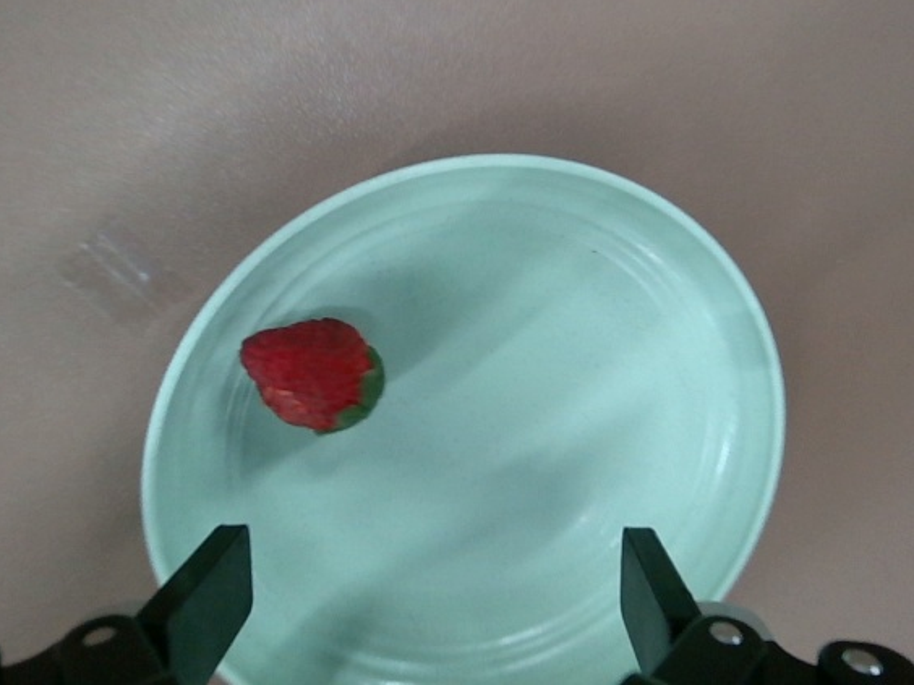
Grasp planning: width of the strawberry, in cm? 3.2 centimetres.
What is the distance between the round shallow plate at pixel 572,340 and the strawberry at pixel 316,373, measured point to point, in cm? 8.6 centimetres.
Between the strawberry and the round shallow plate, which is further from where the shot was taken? The round shallow plate.
